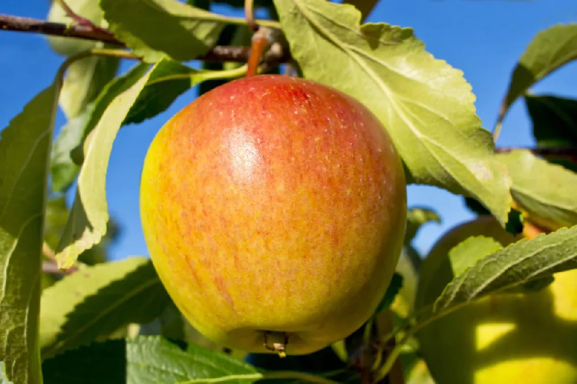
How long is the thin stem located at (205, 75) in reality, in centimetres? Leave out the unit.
3.0
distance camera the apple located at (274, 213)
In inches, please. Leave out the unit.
8.8
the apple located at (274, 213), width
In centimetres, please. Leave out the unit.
7.0
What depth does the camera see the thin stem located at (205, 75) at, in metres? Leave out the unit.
0.282
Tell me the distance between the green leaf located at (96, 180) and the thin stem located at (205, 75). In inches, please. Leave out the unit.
2.0
